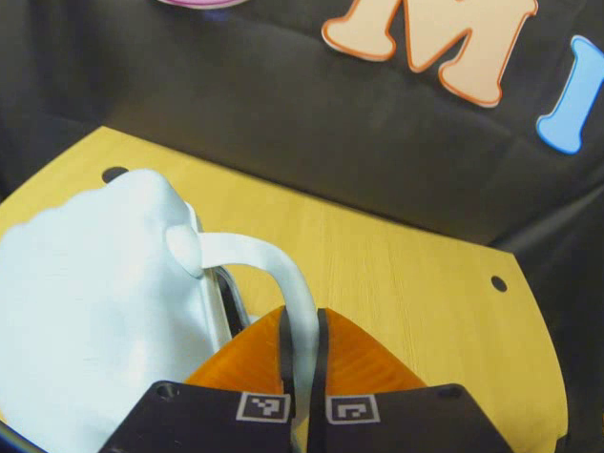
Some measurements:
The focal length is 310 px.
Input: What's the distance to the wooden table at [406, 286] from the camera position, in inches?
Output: 20.0 in.
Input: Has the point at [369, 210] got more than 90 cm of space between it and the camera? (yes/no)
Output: No.
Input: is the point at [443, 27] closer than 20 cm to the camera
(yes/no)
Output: No.
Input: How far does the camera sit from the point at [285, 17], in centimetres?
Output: 33.9 cm.
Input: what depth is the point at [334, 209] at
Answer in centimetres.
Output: 60.7 cm.
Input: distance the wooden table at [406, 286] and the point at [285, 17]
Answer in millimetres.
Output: 531 mm.
